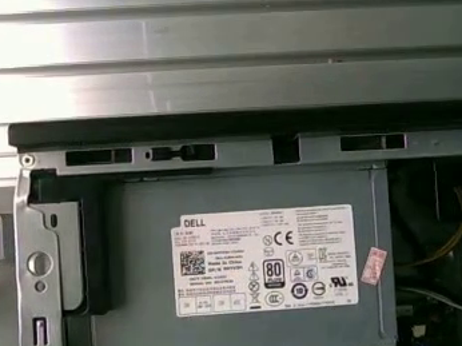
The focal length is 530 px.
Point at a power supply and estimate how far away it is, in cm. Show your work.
Pixel: (239, 266)
Endpoints: (50, 260), (389, 238)
Apparent size = sqrt((389 - 50)^2 + (260 - 238)^2) = 340 px
True size ≈ 14.1 cm
Distance = focal length * true size / apparent size = 530 * 14.1 / 340 = 22.0 cm
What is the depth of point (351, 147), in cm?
21.8
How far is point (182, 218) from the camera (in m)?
0.223
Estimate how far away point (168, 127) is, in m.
0.212
